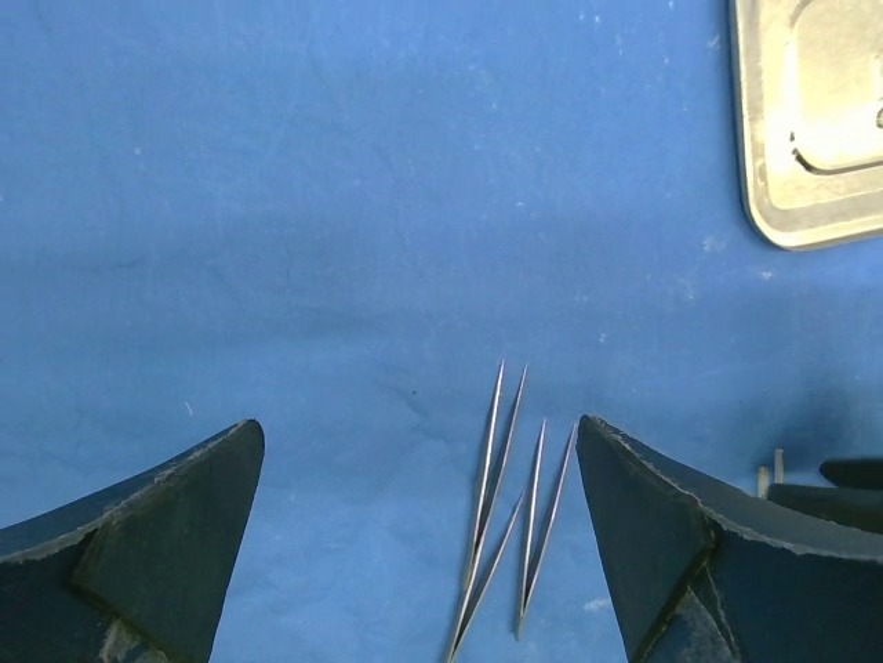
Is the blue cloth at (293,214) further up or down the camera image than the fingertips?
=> In the camera image, the blue cloth at (293,214) appears further up.
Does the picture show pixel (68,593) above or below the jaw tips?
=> Pixel (68,593) appears below the jaw tips in the picture.
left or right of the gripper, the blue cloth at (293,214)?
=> Going by the photo, left.
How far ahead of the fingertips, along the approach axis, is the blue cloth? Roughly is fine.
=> 5 in or so.
